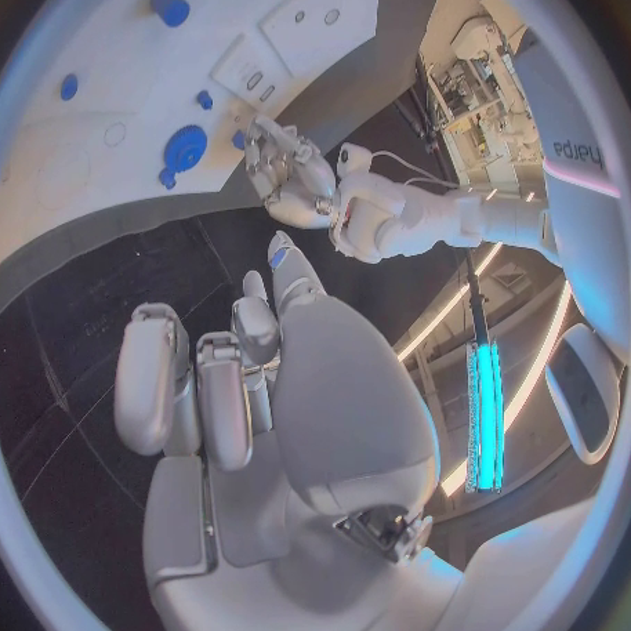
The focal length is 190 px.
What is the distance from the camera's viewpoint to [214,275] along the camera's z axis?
91.8cm

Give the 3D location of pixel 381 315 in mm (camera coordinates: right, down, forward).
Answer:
(443, 0, 1203)

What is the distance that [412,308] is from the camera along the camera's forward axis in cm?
123.4

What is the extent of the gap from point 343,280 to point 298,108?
33.60 inches

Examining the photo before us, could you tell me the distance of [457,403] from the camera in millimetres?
1994

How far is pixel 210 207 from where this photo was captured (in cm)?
36.7

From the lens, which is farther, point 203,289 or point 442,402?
point 442,402

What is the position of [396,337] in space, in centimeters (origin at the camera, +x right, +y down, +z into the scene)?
(58.5, 12.6, 126.7)

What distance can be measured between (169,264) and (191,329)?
0.274 metres

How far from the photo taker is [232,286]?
100.3cm

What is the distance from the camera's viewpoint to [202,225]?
0.874 m

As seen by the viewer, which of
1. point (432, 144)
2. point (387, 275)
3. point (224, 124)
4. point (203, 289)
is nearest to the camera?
point (224, 124)

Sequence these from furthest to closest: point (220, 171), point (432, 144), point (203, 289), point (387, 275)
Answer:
1. point (387, 275)
2. point (203, 289)
3. point (432, 144)
4. point (220, 171)

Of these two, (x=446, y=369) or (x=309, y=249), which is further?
(x=446, y=369)

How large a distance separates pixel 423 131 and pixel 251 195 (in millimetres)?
652

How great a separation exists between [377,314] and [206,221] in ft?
3.733

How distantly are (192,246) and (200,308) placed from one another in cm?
28.6

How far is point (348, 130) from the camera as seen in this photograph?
508mm

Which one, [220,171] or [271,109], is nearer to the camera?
[271,109]

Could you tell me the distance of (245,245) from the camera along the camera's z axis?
95.0cm

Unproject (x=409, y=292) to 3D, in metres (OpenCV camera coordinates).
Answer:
(0.647, -0.129, 1.192)

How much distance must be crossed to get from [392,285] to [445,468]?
5.355 feet

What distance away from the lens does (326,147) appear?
1.761ft
